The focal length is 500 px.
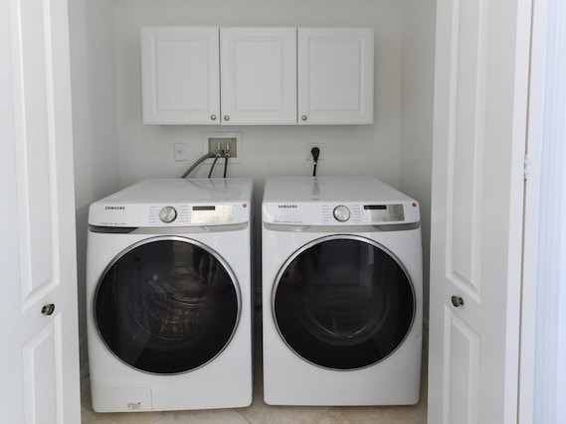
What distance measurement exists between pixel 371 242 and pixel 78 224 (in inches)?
49.3

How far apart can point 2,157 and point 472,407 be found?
121 cm

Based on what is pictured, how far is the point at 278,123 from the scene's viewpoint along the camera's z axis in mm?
2469

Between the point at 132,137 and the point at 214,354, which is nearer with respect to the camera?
the point at 214,354

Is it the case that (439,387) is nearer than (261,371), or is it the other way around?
(439,387)

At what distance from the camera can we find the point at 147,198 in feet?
6.44

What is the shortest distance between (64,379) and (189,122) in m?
1.44

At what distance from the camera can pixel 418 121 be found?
2.50 meters

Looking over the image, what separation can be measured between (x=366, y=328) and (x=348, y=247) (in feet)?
1.07

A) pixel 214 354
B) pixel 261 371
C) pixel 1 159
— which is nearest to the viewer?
pixel 1 159

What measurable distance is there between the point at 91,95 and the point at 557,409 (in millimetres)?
2153

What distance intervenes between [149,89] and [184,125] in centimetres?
33

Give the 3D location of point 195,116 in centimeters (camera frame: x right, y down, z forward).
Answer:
(-43, -47, 242)

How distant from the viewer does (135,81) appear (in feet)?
8.75

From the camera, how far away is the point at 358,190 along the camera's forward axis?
2167mm

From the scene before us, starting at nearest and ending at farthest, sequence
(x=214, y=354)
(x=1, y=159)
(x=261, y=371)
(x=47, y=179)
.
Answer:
(x=1, y=159) → (x=47, y=179) → (x=214, y=354) → (x=261, y=371)

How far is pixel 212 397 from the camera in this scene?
6.41 ft

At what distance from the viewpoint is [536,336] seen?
41.3 inches

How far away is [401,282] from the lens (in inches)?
75.1

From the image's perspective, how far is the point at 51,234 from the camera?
49.0 inches

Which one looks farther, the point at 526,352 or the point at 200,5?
the point at 200,5

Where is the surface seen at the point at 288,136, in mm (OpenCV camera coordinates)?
(32, -418, 2740)

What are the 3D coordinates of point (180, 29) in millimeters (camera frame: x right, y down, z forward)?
(-490, -875, 2358)
